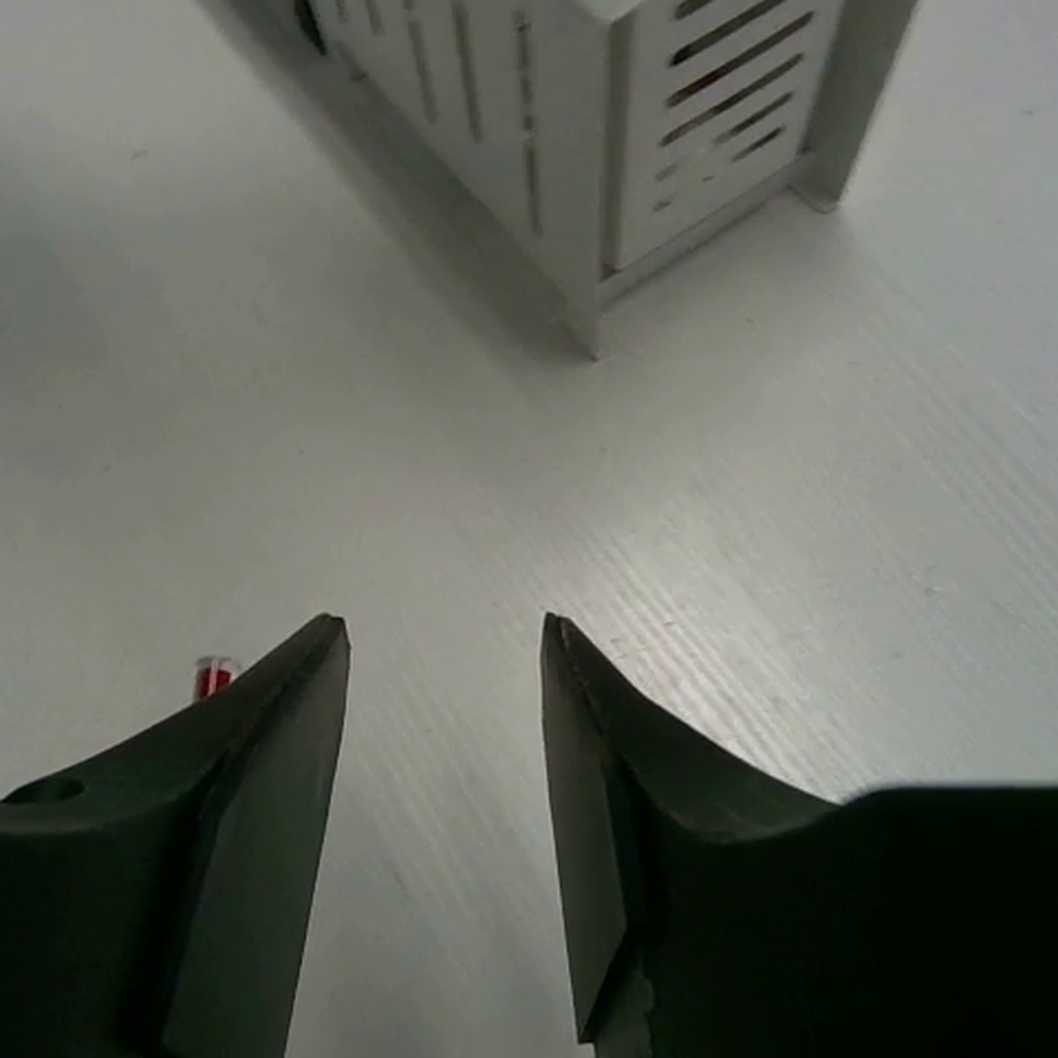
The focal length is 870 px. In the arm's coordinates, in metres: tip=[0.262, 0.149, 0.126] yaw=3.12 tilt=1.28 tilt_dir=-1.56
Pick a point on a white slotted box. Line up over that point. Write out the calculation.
White slotted box: pixel (519, 82)
Where the gripper would land: (498, 744)
Offset right in the picture ≈ 0.014 m
Offset up in the picture ≈ 0.149 m
Picture right, in the arm's axes = (cos(yaw), sin(yaw)) = (cos(3.12), sin(3.12)) = (-1.000, 0.022)
Picture up, in the arm's axes = (-sin(yaw), cos(yaw)) = (-0.022, -1.000)
Move = offset right × picture right + offset up × picture up = 0.014 × (-1.000, 0.022) + 0.149 × (-0.022, -1.000) = (-0.017, -0.149) m
New position = tip + move = (0.262, 0.149) + (-0.017, -0.149) = (0.245, 0.000) m
Distance to move = √((-0.017)² + (-0.149)²) = 0.150 m
Lined up before the move (within 0.02 m)? 0.150 ≥ 0.02, so no
